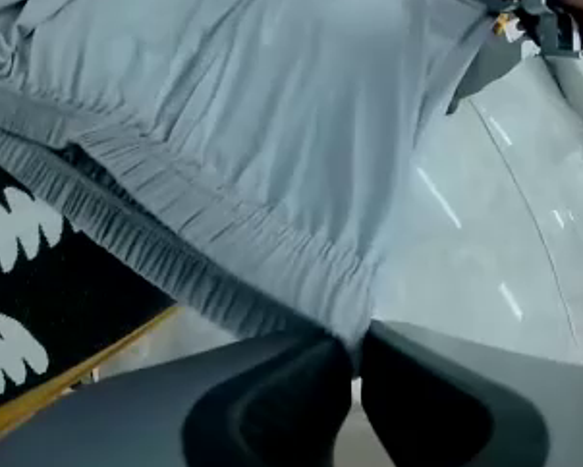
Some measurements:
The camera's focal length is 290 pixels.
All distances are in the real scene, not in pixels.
The straight-line distance between point x=570, y=220 and point x=506, y=105 is 0.664 metres.
From the viewpoint of this photo, point x=570, y=220 is 1.025 metres away.
The segment joining point x=562, y=174 and point x=558, y=124 has a length of 0.459 metres.
Of the two, point x=506, y=105 and point x=508, y=247, the one nearest the camera is point x=508, y=247.
Point x=504, y=226 appears at a camera distance of 0.844 metres.
